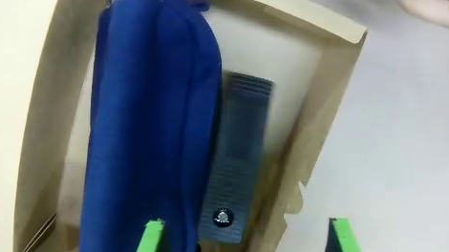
To put a marker next to the navy pouch on the side farthest from the black stapler, should it go on the left or right of the navy pouch in the photo?
left
Where should a highlight box go to cover the navy pouch, right or left?
left
